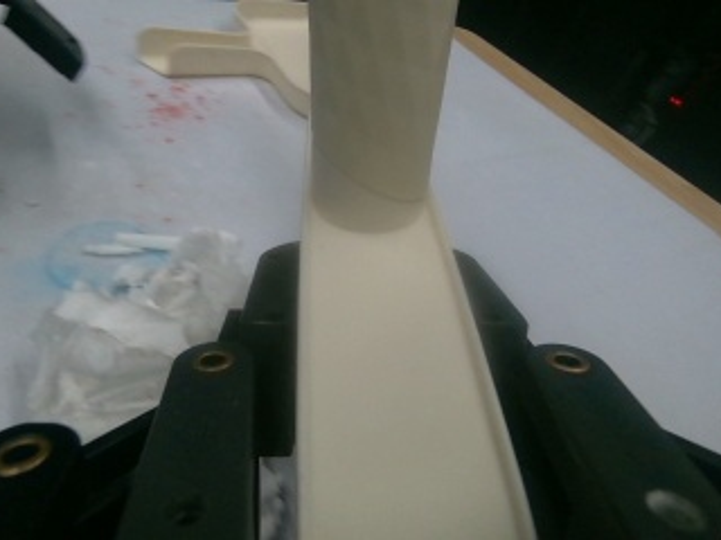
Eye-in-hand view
The straight-line distance between the spot at (x=638, y=325) and the brush located at (x=388, y=338) is 23.7 centimetres.
The camera is separated from the brush located at (x=388, y=338) by 8.0 centimetres.
The spot at (x=138, y=237) sits 21.6 centimetres from the camera.
